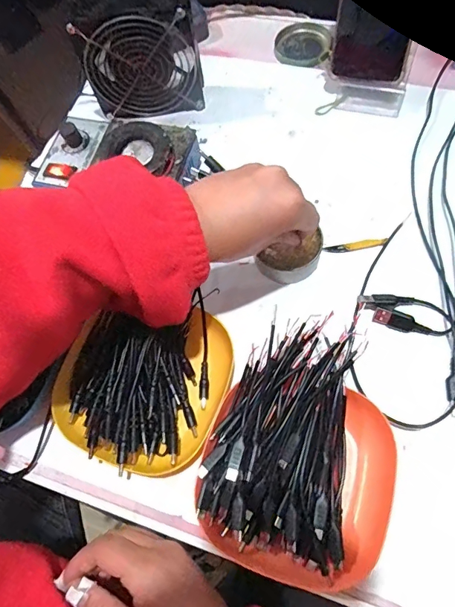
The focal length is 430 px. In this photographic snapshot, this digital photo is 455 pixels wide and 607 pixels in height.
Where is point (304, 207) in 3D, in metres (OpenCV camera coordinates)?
(0.054, -0.067, 0.298)

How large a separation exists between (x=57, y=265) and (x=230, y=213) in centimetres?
11.5

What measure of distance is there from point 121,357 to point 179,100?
0.999ft

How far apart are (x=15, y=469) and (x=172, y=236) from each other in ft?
0.83

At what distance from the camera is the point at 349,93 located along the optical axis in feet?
1.55

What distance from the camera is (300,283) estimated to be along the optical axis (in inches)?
15.71

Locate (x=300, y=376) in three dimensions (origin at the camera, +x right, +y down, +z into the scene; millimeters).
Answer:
(56, 56, 328)

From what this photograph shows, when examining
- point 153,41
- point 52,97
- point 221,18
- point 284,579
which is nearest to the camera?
point 284,579

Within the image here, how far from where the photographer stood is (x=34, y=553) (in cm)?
31.2

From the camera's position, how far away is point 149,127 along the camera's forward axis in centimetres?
41.4

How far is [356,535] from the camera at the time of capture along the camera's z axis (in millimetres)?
308

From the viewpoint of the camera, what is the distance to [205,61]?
0.52m

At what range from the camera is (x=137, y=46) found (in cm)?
42.6

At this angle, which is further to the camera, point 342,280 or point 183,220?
point 342,280

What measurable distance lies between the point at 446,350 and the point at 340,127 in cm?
26.4

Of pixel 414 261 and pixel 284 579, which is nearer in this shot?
pixel 284 579

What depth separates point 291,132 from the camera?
1.544 feet

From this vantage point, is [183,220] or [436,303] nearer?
[183,220]

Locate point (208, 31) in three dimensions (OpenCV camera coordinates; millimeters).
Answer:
(-24, -346, 543)

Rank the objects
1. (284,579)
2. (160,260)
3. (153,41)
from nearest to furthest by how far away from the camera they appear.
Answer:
1. (160,260)
2. (284,579)
3. (153,41)

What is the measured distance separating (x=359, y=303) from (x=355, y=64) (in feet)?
0.88

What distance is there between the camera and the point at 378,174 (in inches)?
17.30

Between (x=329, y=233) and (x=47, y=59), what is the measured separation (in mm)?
607
